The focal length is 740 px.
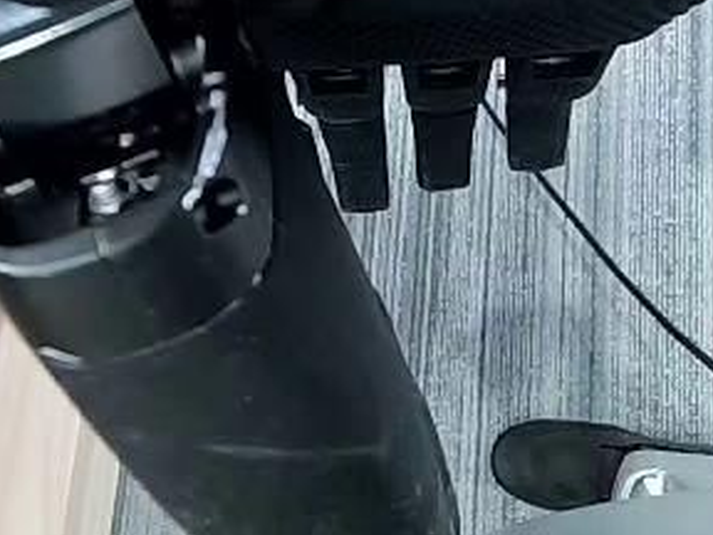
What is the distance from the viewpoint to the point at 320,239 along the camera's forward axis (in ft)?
0.244

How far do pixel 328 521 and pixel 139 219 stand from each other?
0.163 ft

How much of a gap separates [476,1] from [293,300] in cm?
3.2

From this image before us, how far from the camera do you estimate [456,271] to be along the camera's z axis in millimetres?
605

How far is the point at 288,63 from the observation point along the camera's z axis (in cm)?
7.6

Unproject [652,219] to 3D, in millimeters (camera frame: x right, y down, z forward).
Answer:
(223, -36, 567)

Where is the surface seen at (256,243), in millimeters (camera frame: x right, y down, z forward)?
(-9, -2, 66)

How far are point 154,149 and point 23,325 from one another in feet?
0.064

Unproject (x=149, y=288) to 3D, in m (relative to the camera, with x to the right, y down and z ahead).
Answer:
(-0.017, 0.002, 0.063)

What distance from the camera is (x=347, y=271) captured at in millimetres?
81

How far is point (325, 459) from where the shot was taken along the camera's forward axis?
0.085 meters

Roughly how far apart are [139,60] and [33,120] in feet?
0.033

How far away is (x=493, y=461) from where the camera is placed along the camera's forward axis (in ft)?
1.857

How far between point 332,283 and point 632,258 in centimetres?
53.2

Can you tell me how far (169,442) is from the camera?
7.7 centimetres

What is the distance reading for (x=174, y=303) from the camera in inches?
2.55

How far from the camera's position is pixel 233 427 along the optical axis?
3.03 inches
